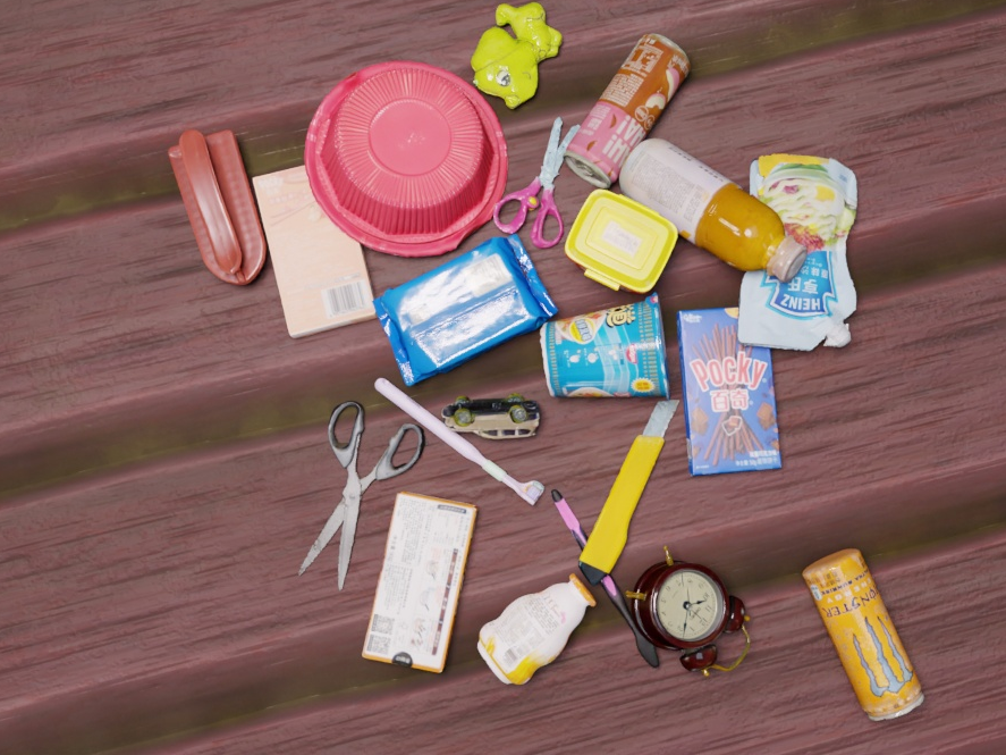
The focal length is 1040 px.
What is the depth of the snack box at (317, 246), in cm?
98.9
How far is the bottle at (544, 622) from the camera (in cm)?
94.1
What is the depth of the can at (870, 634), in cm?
95.4
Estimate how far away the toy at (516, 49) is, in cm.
101.6
